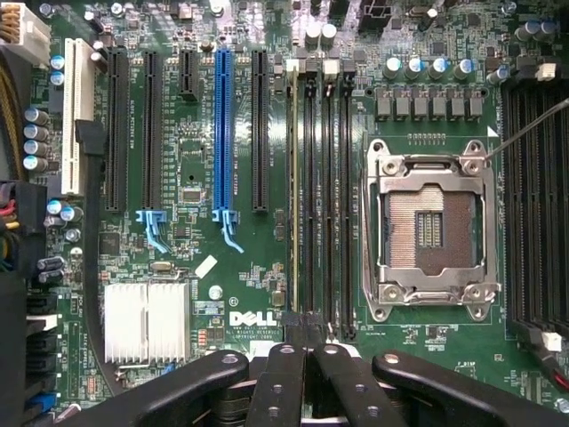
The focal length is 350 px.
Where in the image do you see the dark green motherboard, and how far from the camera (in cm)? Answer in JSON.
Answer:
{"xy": [257, 267], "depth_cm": 19.9}

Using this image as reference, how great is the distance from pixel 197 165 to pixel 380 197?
0.106m

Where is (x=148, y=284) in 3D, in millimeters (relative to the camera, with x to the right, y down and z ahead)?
(-75, 37, 195)

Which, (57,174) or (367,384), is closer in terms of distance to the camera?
(367,384)

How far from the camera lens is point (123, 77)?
20.0 cm

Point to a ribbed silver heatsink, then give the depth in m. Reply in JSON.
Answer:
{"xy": [147, 321], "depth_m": 0.191}

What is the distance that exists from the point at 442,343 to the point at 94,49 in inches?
10.14

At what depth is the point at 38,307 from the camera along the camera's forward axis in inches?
7.64

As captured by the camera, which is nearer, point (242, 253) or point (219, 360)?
point (219, 360)

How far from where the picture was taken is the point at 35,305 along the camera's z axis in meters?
0.193

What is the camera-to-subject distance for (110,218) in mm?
201

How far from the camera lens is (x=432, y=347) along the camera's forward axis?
0.647 ft

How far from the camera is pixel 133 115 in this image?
20.2 centimetres

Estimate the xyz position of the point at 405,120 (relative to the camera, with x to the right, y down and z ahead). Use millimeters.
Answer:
(70, -56, 201)

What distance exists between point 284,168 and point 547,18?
179mm

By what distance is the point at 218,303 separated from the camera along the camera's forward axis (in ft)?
0.652

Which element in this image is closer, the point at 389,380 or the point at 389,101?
the point at 389,380

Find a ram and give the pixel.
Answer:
[293, 178]

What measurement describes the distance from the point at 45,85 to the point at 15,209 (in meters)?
0.077

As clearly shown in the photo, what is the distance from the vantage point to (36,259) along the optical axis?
7.53 inches
